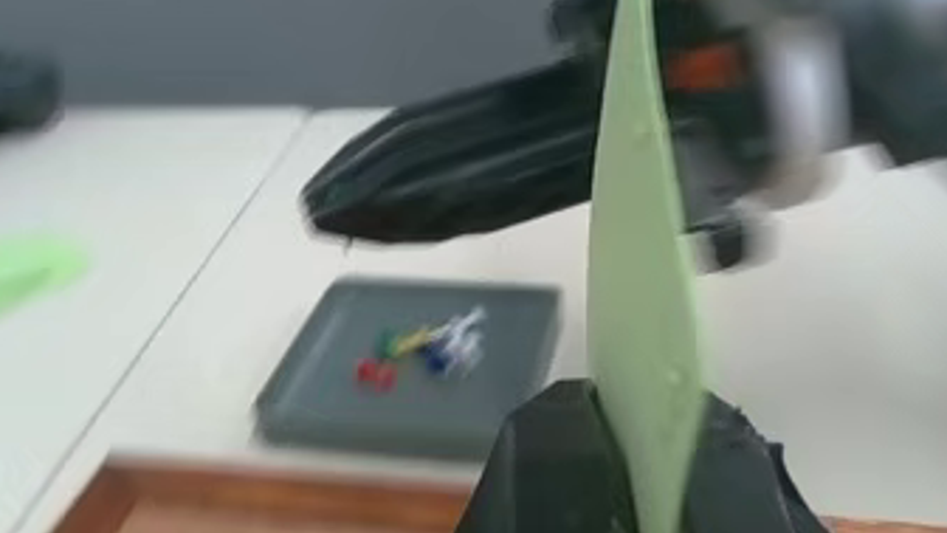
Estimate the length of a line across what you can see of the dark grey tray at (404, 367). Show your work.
Real span ~ 9.2 cm
Edges: (279, 362), (544, 374)
Apparent span = sqrt((544 - 279)**2 + (374 - 362)**2) = 265 px
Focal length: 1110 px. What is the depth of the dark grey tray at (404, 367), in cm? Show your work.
Distance = focal length * real span / apparent span = 1110 * 9.2 / 265 = 38.5 cm
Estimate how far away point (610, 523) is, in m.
0.068
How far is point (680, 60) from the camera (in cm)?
25.6
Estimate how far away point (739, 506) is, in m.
0.068
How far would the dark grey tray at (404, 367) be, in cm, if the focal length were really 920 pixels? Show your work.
Distance = focal length * real span / apparent span = 920 * 9.2 / 265 = 31.9 cm
